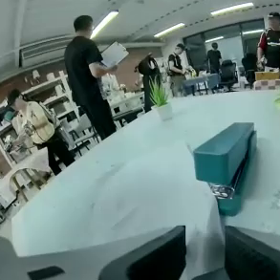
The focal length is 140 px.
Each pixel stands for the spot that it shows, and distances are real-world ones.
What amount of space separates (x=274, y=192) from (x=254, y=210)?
3.0 centimetres

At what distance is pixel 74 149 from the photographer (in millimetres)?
3366

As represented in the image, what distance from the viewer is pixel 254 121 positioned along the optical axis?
0.221 m

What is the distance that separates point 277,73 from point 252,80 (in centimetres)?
231.7

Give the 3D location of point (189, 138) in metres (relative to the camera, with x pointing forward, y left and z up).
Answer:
(0.270, -0.095, 0.005)

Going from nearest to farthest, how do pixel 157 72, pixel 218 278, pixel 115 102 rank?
pixel 218 278 < pixel 157 72 < pixel 115 102

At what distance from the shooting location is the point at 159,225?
129mm

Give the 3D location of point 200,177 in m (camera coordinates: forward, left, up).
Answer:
(0.099, -0.045, -0.029)

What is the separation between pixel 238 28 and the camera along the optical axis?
11.451 ft

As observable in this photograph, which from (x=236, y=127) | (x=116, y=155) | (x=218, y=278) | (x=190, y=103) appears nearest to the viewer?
(x=218, y=278)

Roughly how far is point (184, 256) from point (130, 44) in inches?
234.07

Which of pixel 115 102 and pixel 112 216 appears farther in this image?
pixel 115 102

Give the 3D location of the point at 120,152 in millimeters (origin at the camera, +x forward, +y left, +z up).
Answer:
(355, 47, -28)

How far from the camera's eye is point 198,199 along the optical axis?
13.2cm

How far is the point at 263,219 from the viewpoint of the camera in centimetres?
7.5

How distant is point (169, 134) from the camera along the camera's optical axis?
1.084 feet

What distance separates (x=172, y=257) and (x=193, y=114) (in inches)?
15.42

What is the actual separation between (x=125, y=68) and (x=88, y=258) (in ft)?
17.634

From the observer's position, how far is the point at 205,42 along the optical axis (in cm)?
435.5

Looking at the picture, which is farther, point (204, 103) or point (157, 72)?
point (157, 72)

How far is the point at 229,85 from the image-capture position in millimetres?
3634

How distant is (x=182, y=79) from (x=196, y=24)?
3.028 m
